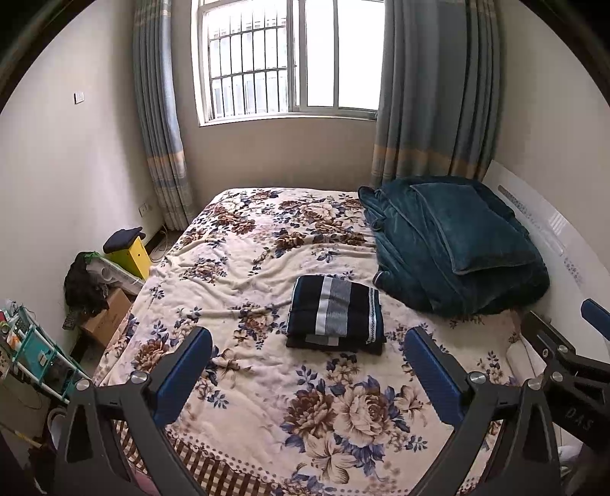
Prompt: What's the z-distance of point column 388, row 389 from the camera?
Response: 50.6 cm

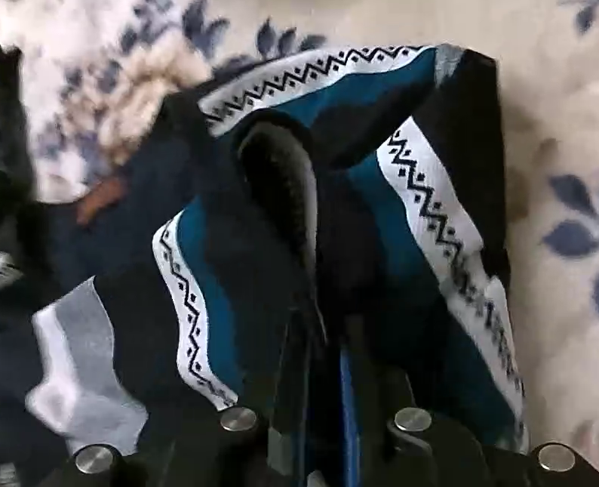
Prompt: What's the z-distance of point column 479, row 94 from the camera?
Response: 19.0 cm

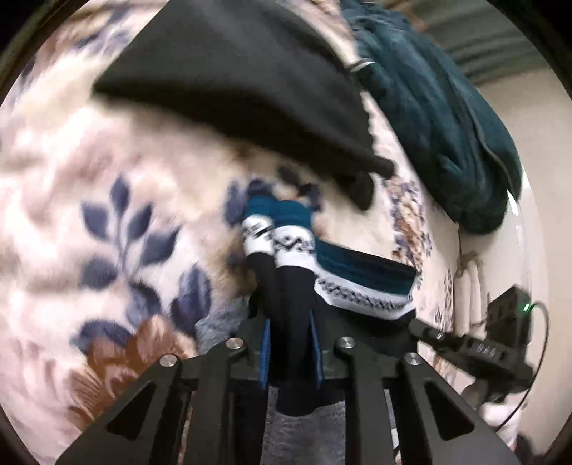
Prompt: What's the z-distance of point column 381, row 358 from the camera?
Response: 7.3 cm

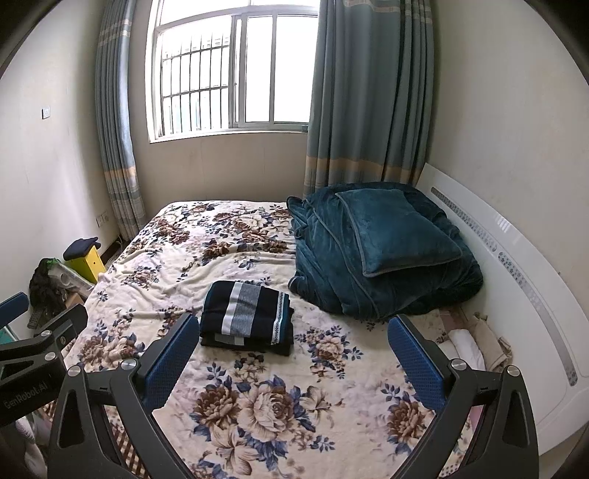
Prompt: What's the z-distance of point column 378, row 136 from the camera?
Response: 131.6 cm

